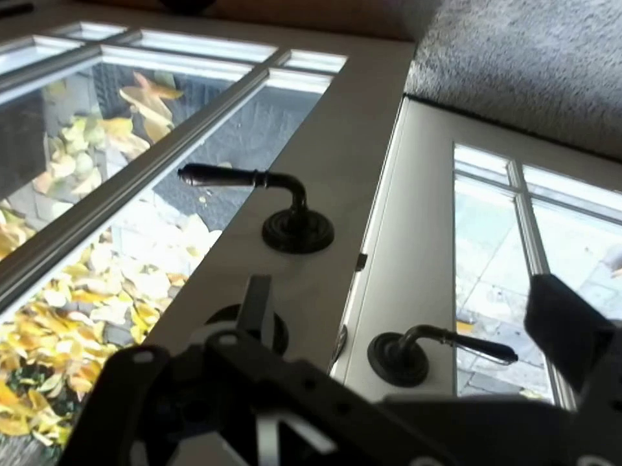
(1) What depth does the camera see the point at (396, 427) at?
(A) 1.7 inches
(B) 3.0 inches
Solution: (B) 3.0 inches
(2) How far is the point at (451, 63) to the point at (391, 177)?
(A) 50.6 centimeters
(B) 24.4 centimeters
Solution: (A) 50.6 centimeters
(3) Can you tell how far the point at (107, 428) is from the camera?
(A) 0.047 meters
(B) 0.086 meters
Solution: (B) 0.086 meters
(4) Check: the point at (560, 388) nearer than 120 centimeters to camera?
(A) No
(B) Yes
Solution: (B) Yes
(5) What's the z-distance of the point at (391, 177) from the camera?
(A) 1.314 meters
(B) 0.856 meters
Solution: (B) 0.856 meters
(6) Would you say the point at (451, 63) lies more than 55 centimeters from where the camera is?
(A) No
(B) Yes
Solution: (B) Yes
